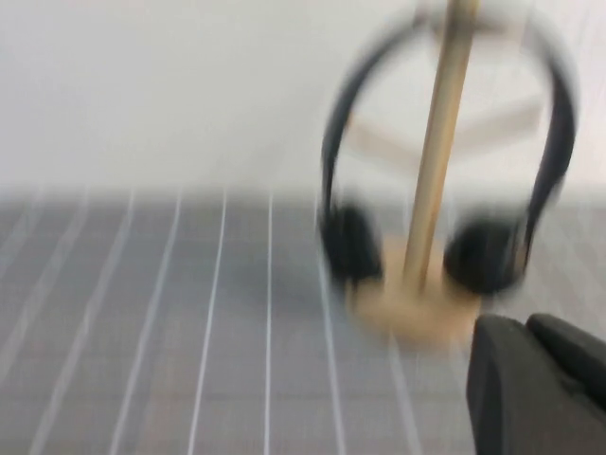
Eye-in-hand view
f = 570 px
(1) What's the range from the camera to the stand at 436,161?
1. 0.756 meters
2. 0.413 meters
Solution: 2
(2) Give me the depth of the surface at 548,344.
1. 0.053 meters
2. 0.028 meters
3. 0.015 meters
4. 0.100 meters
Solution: 4
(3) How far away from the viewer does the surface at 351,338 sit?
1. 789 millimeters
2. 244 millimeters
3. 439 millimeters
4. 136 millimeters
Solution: 3
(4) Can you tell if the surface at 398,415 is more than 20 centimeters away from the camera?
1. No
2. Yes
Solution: 2
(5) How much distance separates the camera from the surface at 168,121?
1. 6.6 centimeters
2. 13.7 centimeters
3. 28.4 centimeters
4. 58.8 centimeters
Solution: 4
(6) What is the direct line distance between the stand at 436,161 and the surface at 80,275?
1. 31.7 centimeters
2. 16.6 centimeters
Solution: 1
